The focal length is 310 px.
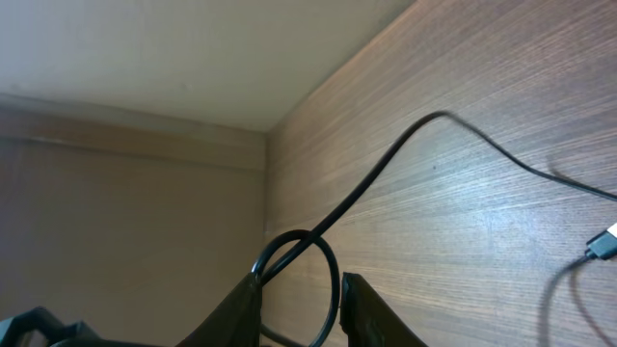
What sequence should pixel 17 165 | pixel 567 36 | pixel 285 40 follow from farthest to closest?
pixel 17 165
pixel 285 40
pixel 567 36

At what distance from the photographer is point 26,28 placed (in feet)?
1.563

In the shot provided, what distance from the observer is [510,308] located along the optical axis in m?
0.268

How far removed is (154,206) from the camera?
74.4 centimetres

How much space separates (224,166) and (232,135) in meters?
0.088

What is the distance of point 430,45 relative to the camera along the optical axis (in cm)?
37.6

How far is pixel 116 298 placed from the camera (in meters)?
0.683

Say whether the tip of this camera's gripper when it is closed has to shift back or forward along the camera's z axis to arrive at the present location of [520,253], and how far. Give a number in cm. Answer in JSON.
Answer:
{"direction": "forward", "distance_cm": 17.0}

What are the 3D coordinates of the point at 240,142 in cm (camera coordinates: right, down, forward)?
(-17.6, -8.4, 84.8)

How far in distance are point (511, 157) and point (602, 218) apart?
7.9 cm

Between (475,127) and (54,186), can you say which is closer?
(475,127)

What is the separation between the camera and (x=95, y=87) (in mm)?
644

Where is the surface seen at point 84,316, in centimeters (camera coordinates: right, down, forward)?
(-47.0, 30.6, 65.8)

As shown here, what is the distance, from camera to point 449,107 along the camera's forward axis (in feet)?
1.130

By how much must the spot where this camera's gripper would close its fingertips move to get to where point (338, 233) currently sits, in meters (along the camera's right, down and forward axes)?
(0.056, 0.066, 0.423)

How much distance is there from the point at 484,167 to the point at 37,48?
2.281 feet

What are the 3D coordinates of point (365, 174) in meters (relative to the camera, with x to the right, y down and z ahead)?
(0.090, 0.003, 0.466)

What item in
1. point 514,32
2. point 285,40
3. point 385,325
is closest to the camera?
point 385,325

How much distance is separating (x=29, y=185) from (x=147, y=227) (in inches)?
9.90

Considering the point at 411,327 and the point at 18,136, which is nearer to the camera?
the point at 411,327

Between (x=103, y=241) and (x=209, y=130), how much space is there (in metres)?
0.356

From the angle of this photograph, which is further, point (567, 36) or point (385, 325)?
point (567, 36)

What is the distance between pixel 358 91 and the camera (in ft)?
1.653

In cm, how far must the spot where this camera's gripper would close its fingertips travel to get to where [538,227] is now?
25.0

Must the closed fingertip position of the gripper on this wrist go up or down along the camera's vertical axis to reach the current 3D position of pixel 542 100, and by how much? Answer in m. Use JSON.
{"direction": "up", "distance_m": 0.096}

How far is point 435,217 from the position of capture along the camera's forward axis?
1.142 feet

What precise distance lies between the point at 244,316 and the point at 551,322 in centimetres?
28.1
